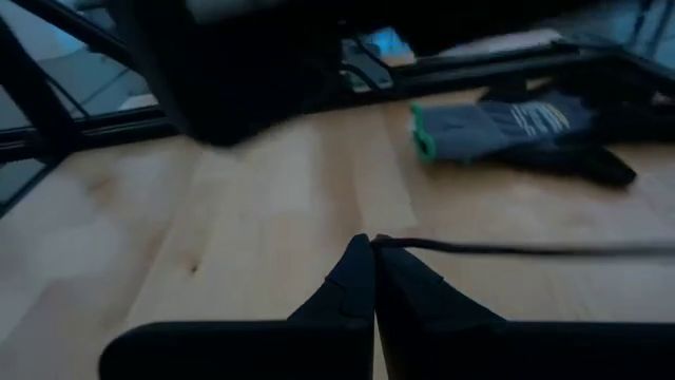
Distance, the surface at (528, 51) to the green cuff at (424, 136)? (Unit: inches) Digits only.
11.0
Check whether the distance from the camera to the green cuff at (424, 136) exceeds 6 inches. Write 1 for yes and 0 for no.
1
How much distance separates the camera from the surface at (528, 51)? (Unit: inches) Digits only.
18.3
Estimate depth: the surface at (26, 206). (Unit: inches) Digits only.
14.9
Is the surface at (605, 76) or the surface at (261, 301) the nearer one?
surface at (261, 301)
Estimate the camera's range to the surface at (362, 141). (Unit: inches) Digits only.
15.0
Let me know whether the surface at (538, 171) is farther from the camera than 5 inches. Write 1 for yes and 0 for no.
1
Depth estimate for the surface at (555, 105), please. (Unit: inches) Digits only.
13.0
